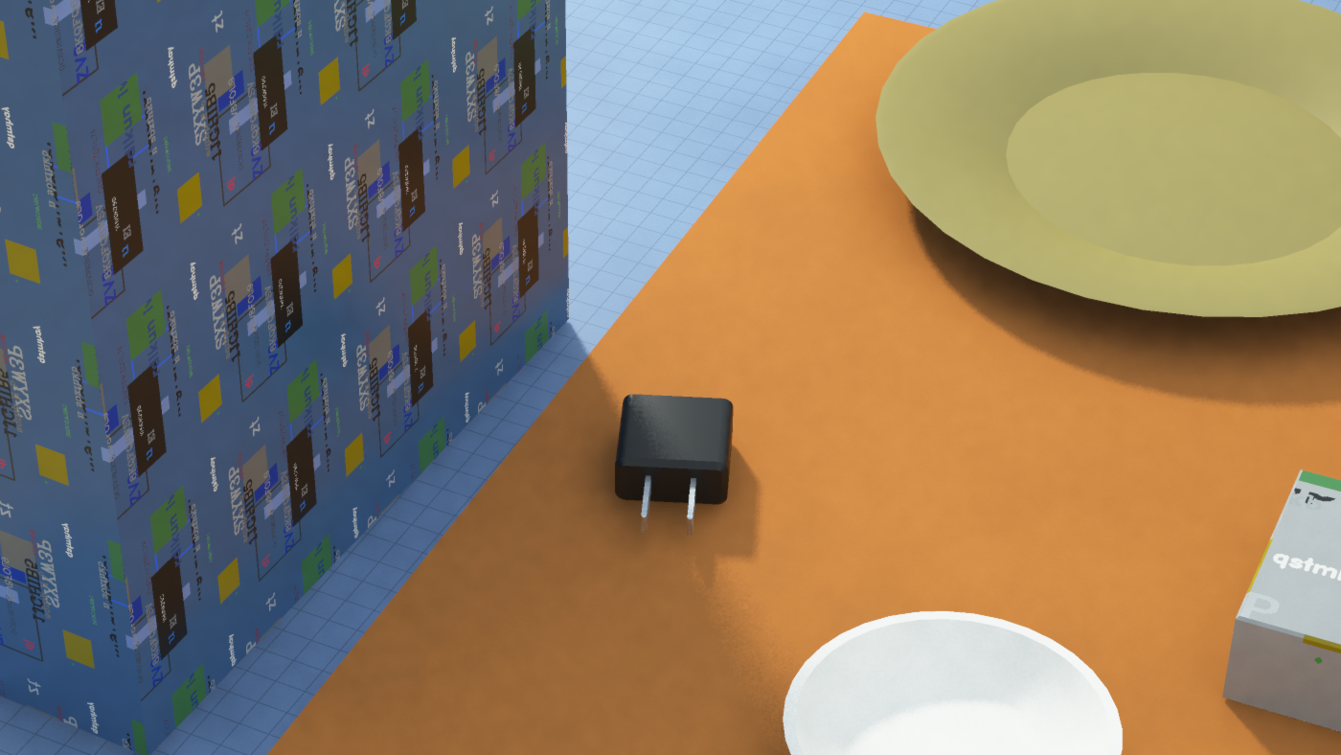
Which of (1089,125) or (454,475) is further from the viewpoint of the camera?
(1089,125)

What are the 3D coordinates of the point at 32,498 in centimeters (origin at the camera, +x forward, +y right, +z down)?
(73.6, -15.5, 2.9)

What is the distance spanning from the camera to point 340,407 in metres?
0.81

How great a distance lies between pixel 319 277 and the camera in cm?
77.7

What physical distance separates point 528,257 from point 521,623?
4.87 inches

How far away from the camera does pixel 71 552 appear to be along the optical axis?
740 mm

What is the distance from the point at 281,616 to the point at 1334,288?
33.6 centimetres

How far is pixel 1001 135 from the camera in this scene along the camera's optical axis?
39.42 inches

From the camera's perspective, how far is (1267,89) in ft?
3.37

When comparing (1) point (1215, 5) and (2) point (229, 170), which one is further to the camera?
(1) point (1215, 5)

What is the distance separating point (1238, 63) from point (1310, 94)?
0.093 ft

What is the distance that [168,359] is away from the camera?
72.3 centimetres

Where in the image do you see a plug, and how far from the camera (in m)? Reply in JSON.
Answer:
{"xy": [673, 451], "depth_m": 0.849}

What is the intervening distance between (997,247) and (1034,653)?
0.18m

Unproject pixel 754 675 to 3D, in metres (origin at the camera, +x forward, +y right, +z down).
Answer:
(0.799, 0.022, 0.079)

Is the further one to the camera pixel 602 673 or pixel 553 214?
pixel 553 214

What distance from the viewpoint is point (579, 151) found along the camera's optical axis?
100.0 centimetres

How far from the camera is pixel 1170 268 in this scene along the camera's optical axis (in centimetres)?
93.8
